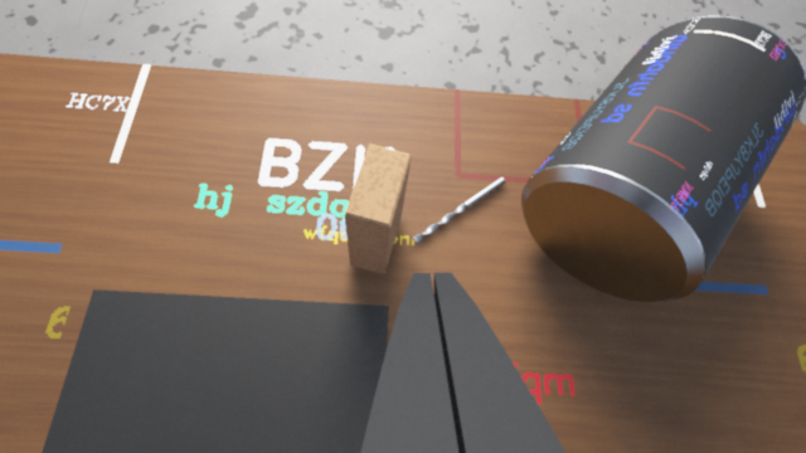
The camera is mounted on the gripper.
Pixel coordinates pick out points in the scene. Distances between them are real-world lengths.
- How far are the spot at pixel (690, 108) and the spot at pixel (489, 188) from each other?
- 3.5 in
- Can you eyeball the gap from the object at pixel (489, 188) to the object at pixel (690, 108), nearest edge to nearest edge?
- 0.8 in
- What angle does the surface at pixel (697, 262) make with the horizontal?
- 61 deg
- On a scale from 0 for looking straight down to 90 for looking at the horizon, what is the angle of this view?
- 23 deg
